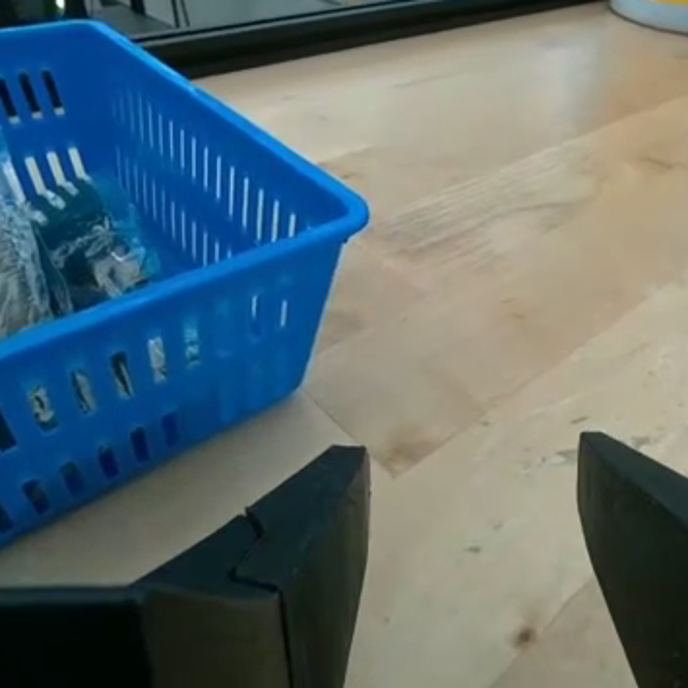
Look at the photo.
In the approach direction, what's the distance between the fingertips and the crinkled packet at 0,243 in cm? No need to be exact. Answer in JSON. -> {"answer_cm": 7}
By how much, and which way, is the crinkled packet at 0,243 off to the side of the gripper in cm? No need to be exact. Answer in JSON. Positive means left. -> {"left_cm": 12}
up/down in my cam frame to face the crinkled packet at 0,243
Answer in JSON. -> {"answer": "up"}
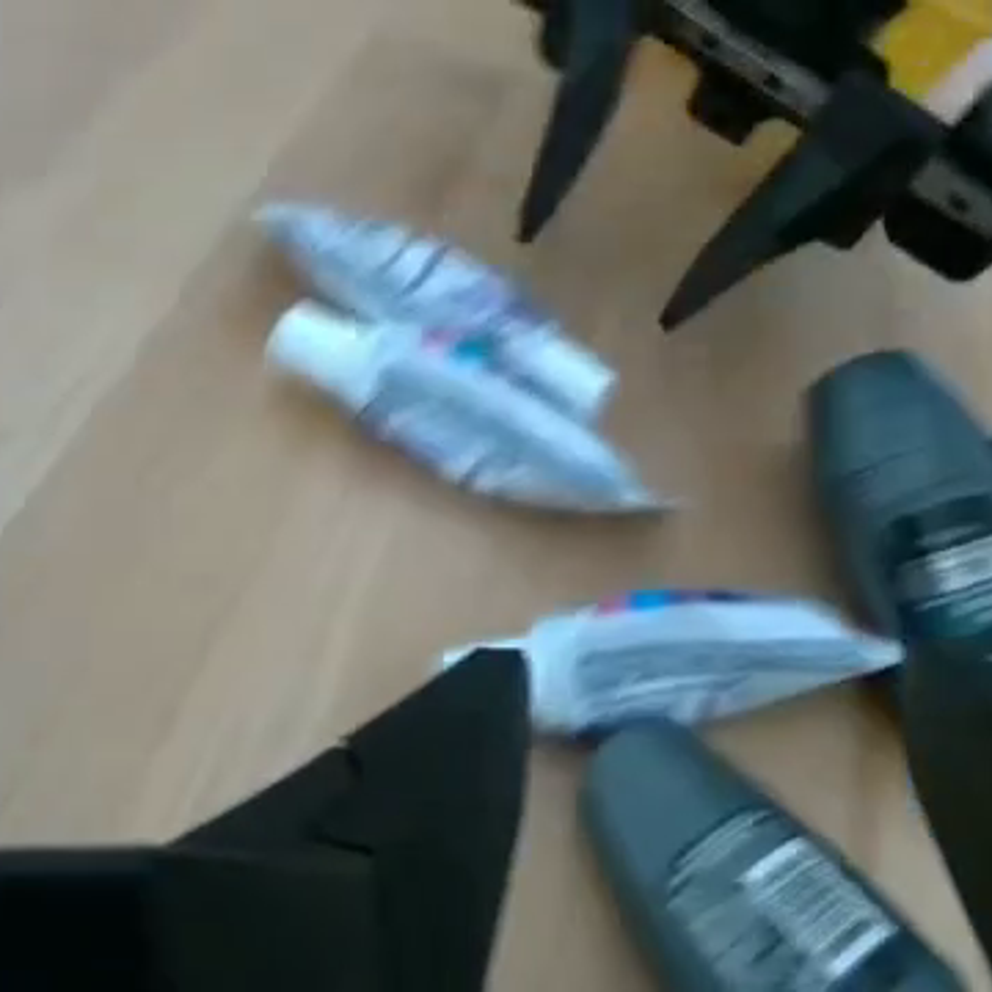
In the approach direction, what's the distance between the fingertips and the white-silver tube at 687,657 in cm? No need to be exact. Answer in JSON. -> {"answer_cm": 6}
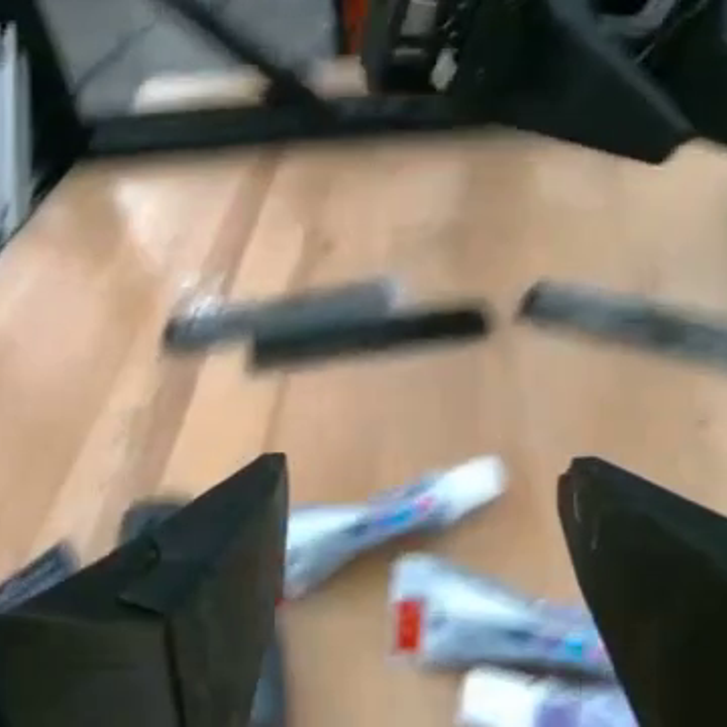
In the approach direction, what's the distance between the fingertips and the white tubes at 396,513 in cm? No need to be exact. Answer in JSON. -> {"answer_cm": 10}
